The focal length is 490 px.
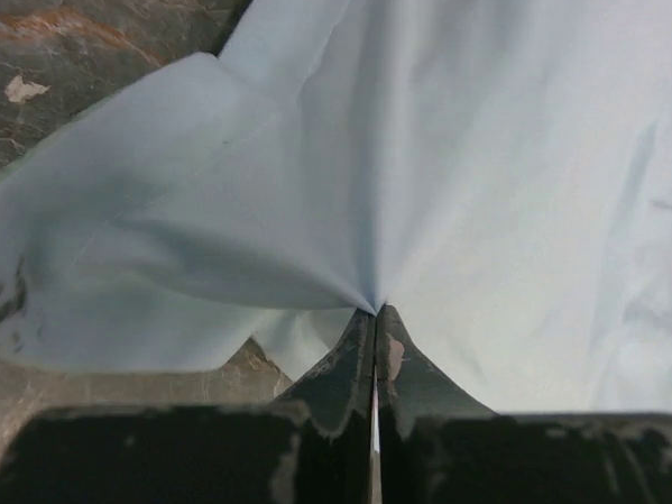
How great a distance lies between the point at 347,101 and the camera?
0.199m

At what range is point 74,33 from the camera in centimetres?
16.0

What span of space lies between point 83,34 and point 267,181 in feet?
0.241

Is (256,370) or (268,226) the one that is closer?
(268,226)

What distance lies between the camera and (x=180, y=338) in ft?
0.584

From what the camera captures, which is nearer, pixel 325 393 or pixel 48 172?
pixel 325 393

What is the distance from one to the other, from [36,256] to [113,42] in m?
0.074

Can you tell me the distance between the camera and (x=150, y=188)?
16.9cm

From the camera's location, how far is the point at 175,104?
0.167 meters

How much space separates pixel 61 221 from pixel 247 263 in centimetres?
5.8

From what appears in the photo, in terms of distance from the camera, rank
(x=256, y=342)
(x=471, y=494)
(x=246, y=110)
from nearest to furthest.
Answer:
1. (x=471, y=494)
2. (x=246, y=110)
3. (x=256, y=342)

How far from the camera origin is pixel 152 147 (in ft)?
0.542

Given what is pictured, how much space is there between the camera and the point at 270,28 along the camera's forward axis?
19.1 cm

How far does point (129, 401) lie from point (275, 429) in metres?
0.169

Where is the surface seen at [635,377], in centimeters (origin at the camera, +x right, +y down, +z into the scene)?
(24.0, 10.1, 36.4)

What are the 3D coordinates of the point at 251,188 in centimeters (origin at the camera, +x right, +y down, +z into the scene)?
(-3.1, -2.4, 18.3)

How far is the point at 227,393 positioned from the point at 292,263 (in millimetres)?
70

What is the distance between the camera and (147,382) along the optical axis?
18.5 centimetres

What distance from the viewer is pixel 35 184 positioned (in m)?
0.149

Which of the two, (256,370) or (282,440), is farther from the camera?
(256,370)

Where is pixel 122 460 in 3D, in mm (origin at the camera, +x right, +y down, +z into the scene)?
(-14, 14, 33)

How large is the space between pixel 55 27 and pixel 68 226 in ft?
0.199

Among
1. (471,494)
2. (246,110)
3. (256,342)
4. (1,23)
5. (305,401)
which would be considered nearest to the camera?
(471,494)
